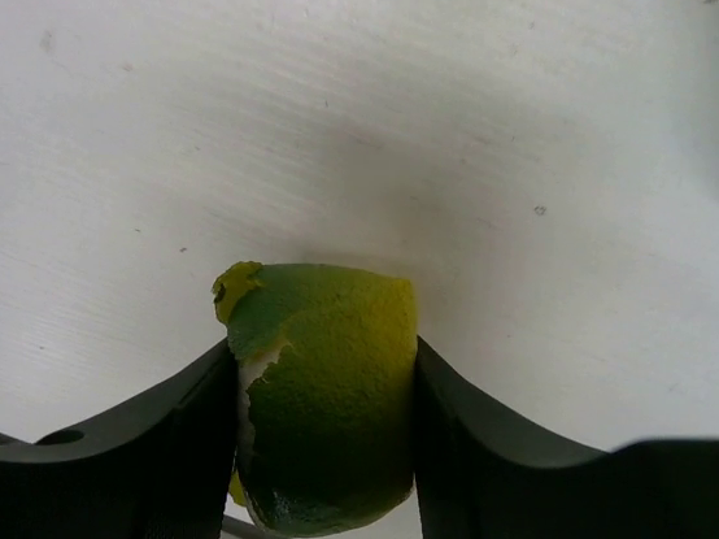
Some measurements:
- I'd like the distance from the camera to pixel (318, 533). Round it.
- Roughly 12 cm.
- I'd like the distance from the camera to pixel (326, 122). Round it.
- Roughly 16 cm.
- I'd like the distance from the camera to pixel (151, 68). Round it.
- Roughly 15 cm.
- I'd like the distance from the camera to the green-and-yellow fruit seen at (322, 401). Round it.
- Roughly 11 cm.
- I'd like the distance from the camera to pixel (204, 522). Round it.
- Roughly 10 cm.
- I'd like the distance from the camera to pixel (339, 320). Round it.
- Roughly 12 cm.
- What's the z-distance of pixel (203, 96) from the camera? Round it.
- Roughly 16 cm.
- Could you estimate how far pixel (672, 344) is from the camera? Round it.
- Roughly 18 cm.
